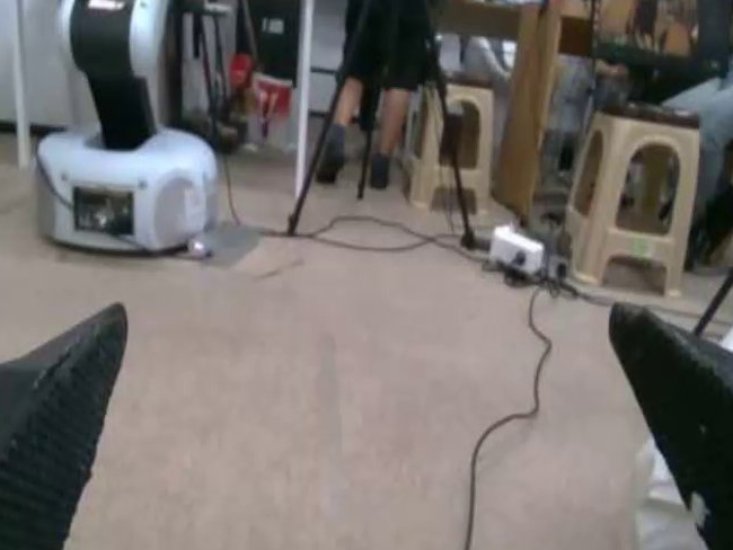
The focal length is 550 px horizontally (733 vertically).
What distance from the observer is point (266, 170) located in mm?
2589

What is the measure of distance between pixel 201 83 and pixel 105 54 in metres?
1.523

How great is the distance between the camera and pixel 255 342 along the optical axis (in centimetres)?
124.0

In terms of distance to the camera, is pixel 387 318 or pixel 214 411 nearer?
pixel 214 411

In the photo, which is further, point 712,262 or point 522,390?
point 712,262

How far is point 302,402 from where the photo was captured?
1.075 m

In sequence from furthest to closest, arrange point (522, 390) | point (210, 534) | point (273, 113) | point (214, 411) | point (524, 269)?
point (273, 113), point (524, 269), point (522, 390), point (214, 411), point (210, 534)

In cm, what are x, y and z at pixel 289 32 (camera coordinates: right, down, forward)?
(-48.5, -112.6, 342.9)

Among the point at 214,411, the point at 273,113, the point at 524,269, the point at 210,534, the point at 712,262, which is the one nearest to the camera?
the point at 210,534

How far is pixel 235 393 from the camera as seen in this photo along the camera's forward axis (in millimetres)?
1065

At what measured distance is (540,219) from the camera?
252.1cm

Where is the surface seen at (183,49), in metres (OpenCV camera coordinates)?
(-0.919, -0.848, 2.720)

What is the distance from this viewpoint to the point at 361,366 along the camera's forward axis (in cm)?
122.9

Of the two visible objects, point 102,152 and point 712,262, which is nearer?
point 102,152

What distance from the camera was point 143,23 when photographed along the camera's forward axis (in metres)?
1.429

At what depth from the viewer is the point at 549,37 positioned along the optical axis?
247.7cm

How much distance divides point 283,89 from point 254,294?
5.390ft

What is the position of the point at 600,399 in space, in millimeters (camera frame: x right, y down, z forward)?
(518, 210, 1261)

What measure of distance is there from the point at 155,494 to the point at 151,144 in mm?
999

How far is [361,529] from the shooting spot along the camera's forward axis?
0.824 metres

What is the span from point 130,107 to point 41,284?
45.4 centimetres

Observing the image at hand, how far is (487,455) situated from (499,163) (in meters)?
1.912

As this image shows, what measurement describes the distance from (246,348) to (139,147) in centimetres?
68.5
